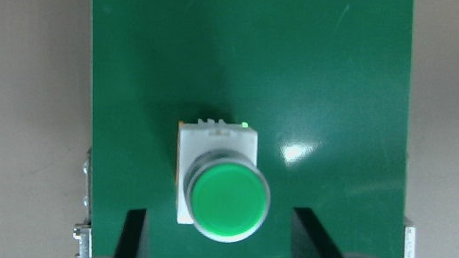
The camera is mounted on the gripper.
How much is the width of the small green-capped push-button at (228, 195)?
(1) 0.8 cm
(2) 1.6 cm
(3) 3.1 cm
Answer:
3
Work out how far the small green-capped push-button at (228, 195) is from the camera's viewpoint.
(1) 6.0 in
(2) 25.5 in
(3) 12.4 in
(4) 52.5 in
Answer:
1
